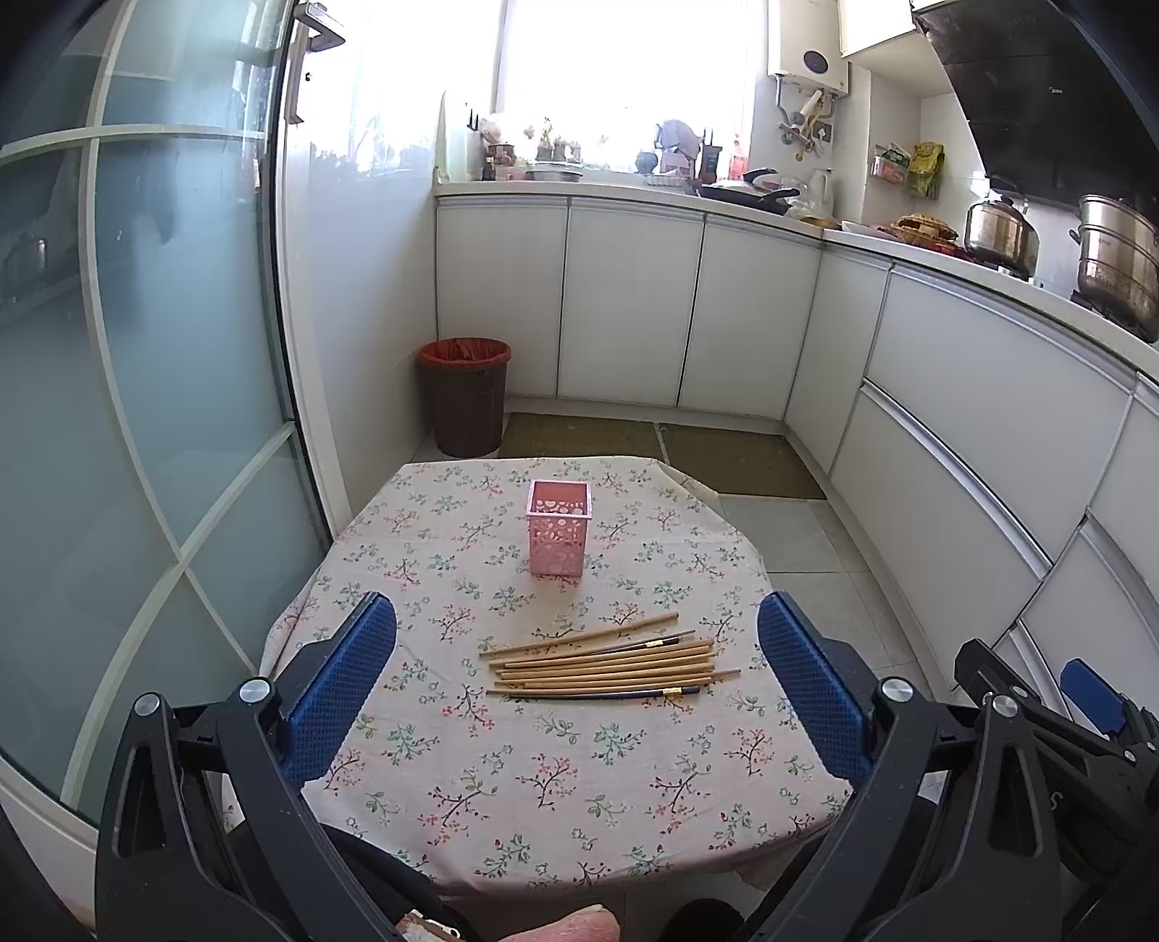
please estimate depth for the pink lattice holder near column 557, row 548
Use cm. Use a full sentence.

The distance between the lens and the pink lattice holder near column 557, row 548 is 53.7 centimetres.

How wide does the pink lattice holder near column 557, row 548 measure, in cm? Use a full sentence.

The real width of the pink lattice holder near column 557, row 548 is roughly 6.8 centimetres.

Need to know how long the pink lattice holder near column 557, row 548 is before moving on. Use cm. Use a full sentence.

The longest side of the pink lattice holder near column 557, row 548 is approximately 12.0 centimetres.

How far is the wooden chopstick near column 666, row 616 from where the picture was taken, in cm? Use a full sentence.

Measured from the camera, the wooden chopstick near column 666, row 616 is 51.1 centimetres away.

